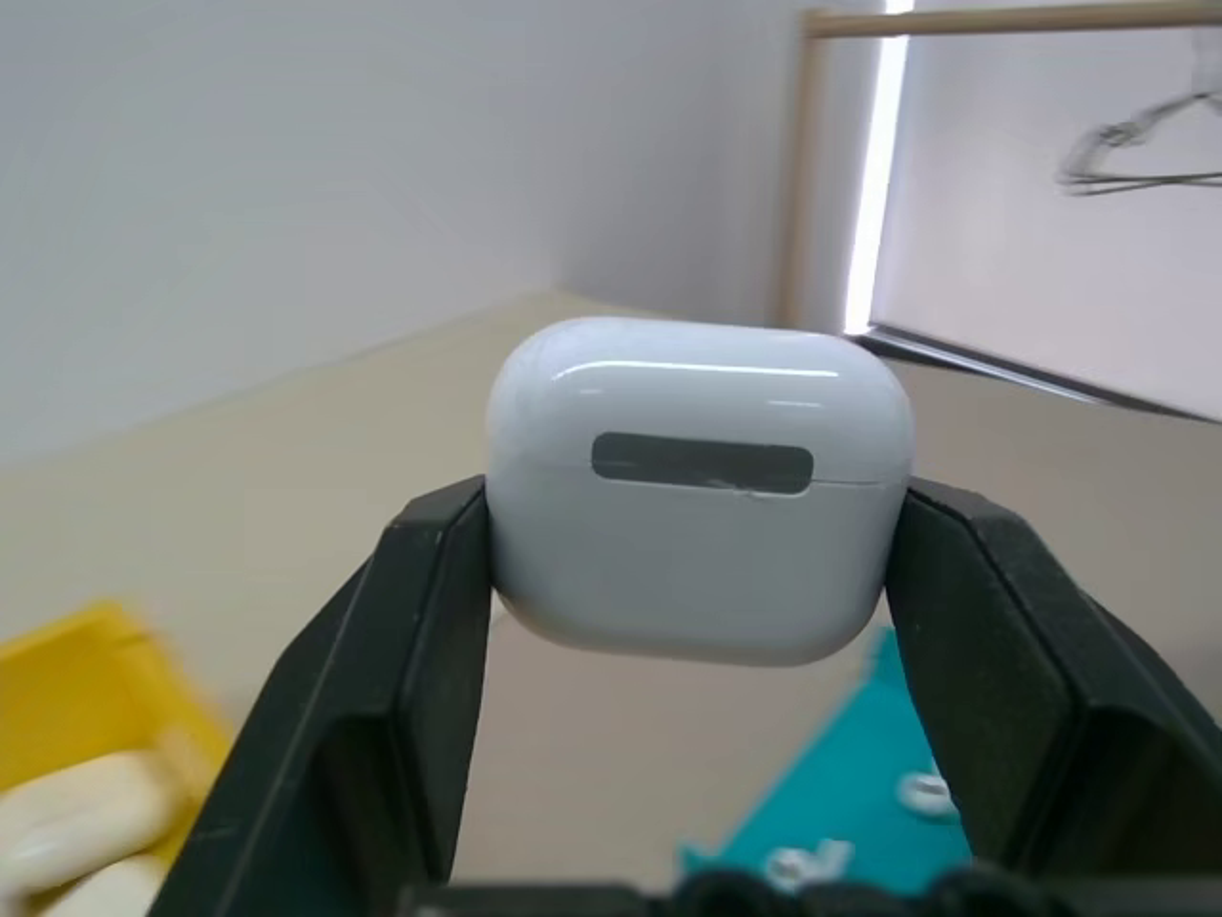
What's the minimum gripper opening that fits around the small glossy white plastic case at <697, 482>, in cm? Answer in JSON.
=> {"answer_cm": 4.7}
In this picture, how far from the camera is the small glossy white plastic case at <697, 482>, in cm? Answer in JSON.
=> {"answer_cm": 8.4}
